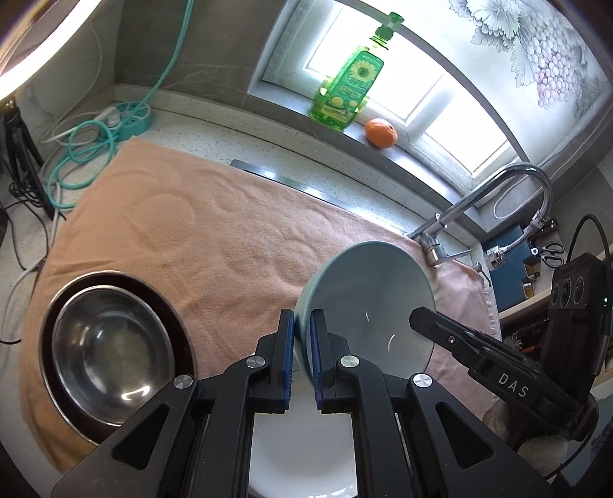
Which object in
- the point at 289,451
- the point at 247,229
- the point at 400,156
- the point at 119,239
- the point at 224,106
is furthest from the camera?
the point at 400,156

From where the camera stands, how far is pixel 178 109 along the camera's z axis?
0.388 meters

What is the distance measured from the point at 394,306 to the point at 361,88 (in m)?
0.388

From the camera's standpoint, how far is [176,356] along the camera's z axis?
14.3 cm

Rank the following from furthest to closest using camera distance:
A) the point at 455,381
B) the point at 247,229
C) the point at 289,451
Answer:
the point at 455,381
the point at 247,229
the point at 289,451

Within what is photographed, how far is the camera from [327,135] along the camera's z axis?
447 mm

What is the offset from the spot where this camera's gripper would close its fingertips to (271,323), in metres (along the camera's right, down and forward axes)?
(-0.033, 0.041, 0.122)

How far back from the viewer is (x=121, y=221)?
0.733 ft

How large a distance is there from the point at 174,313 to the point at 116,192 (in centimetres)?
21.1

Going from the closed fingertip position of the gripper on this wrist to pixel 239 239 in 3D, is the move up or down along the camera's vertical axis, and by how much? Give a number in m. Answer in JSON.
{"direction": "up", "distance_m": 0.053}

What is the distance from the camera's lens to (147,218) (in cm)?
24.1

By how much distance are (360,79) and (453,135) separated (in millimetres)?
413

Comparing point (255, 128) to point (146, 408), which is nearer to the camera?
point (146, 408)

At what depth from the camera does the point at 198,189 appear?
0.293 meters

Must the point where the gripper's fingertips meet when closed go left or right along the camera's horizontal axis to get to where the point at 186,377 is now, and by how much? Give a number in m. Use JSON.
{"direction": "left", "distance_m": 0.040}

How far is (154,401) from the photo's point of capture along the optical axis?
0.174ft

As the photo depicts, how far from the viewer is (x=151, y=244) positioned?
23.2 centimetres

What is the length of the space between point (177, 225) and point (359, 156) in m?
0.399

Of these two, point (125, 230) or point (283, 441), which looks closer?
point (283, 441)

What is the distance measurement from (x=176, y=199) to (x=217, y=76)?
0.285 metres

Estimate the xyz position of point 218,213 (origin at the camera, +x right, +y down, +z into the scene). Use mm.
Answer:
(-108, -54, 289)

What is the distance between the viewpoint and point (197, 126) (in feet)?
1.308

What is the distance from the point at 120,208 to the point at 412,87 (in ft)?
2.119

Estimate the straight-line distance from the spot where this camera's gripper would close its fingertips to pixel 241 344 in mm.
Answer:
130

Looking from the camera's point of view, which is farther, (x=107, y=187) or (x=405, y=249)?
(x=405, y=249)

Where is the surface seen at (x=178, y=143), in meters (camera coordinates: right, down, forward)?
(-0.230, -0.206, 0.360)

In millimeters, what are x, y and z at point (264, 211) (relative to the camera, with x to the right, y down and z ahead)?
(-52, -60, 322)
